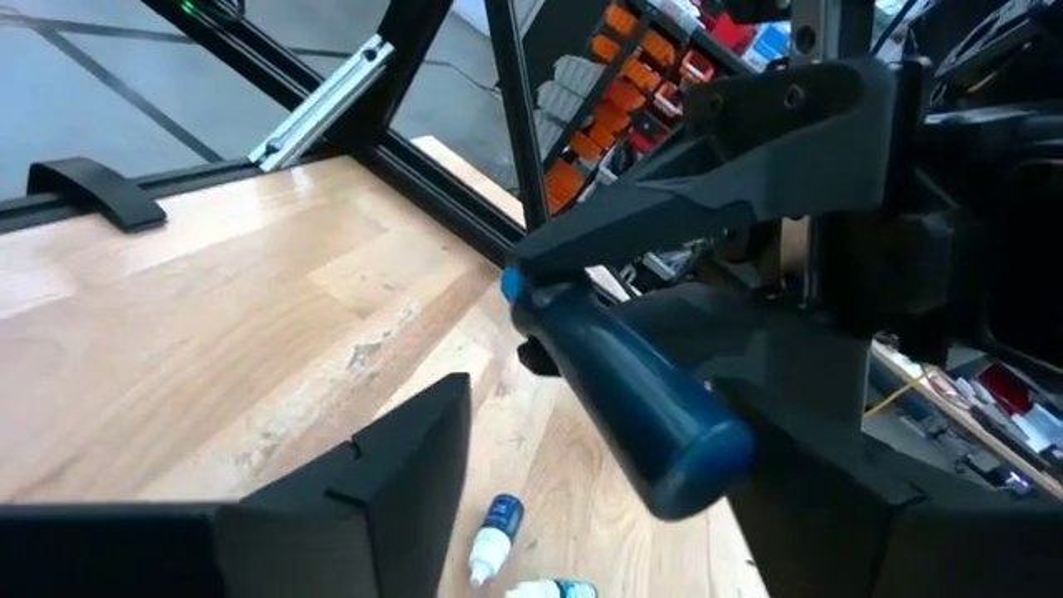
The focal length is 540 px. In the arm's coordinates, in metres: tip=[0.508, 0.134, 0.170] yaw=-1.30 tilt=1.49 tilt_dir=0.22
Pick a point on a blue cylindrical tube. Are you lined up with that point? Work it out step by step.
Blue cylindrical tube: at (640, 392)
Going straight down, the gripper lands at: (586, 393)
Error right in the picture ≈ -0.002 m
Error up in the picture ≈ -0.020 m
Picture right, in the arm's axes = (cos(yaw), sin(yaw)) = (cos(-1.30), sin(-1.30)) = (0.267, -0.964)
Picture up, in the arm's axes = (-sin(yaw), cos(yaw)) = (0.964, 0.267)
Move = error right × picture right + error up × picture up = -0.002 × (0.267, -0.964) + (-0.020) × (0.964, 0.267) = (-0.020, -0.003) m
Target = tip + move = (0.508, 0.134) + (-0.020, -0.003) = (0.488, 0.131) m
Length of the move = √((-0.020)² + (-0.003)²) = 0.02022 m
Lined up (within 0.02 m)? 0.02022 ≥ 0.02, so no
